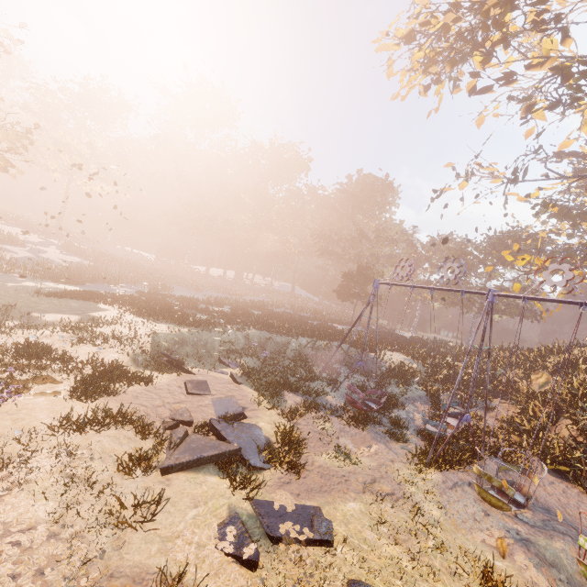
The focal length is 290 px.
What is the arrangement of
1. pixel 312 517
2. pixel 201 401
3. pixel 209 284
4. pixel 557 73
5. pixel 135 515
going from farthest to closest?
pixel 209 284, pixel 557 73, pixel 201 401, pixel 312 517, pixel 135 515

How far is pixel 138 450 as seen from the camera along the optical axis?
298 inches

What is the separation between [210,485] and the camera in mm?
6938

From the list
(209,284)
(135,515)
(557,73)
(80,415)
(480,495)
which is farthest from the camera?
(209,284)

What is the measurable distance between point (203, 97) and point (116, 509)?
71.7m

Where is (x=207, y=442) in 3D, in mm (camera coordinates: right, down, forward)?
(-2344, 4074, 8023)

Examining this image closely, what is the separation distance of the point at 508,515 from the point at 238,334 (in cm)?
1632

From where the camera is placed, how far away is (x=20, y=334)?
13180mm

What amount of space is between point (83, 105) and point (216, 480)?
199 feet

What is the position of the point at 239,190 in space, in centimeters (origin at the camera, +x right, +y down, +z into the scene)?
(-1061, -2041, 5806)

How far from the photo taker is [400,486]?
8.37 metres

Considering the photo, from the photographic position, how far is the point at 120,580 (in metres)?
4.55

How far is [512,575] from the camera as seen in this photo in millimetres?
5898

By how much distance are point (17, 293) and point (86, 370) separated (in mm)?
13293

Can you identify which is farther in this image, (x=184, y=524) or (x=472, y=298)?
(x=472, y=298)

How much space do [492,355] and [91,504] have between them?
97.5 feet

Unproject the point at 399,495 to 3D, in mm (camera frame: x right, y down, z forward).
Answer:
(2871, 5480, 7953)

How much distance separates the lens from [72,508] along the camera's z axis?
536 cm

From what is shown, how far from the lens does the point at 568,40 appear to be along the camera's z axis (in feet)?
45.3

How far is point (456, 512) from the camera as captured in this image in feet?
26.0

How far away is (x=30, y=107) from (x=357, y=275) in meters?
56.5

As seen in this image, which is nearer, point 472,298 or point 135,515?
point 135,515
